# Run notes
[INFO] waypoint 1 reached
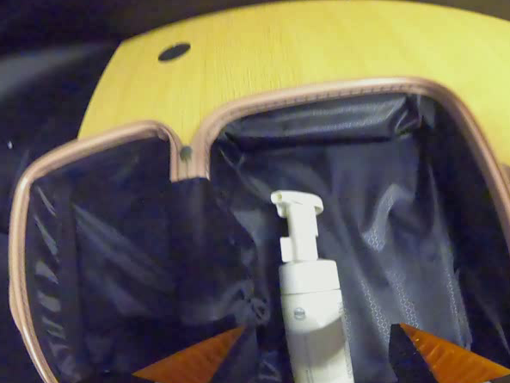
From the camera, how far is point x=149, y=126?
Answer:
236 millimetres
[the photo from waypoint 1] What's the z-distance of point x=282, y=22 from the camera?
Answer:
364 millimetres
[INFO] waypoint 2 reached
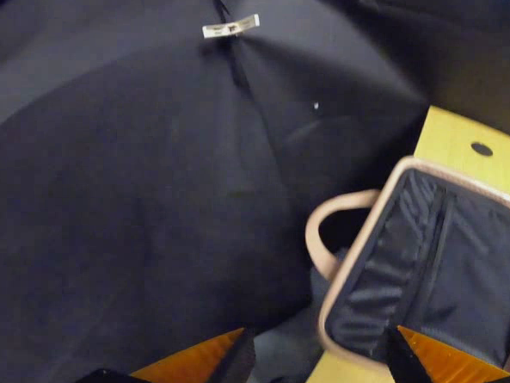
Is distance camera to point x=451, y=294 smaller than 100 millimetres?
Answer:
No
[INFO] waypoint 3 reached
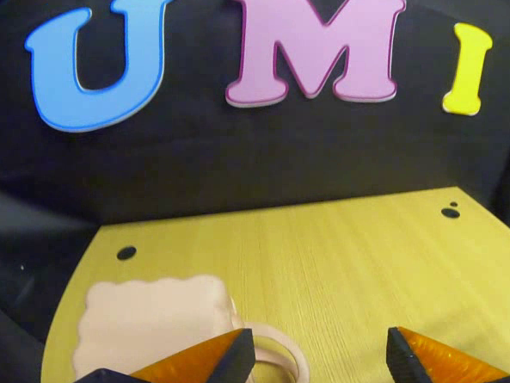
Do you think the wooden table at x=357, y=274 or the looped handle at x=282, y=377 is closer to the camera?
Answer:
The looped handle
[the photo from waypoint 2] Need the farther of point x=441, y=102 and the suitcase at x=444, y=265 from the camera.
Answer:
Point x=441, y=102
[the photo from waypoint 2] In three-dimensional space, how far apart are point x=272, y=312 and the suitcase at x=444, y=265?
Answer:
626 millimetres
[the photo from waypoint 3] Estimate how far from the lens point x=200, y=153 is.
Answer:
606 millimetres
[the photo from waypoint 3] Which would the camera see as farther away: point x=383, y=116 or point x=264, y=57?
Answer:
Point x=383, y=116
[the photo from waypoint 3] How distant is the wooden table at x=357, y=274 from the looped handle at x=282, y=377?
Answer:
255 millimetres
